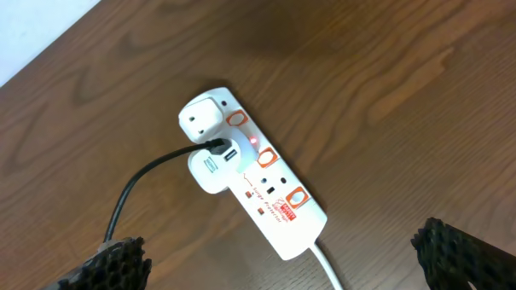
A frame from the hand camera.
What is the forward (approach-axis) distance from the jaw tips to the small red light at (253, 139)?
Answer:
8.3 in.
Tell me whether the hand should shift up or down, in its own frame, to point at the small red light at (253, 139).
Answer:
Down.
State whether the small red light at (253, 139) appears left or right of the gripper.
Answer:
Left.
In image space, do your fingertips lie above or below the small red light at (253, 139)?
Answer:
Below.
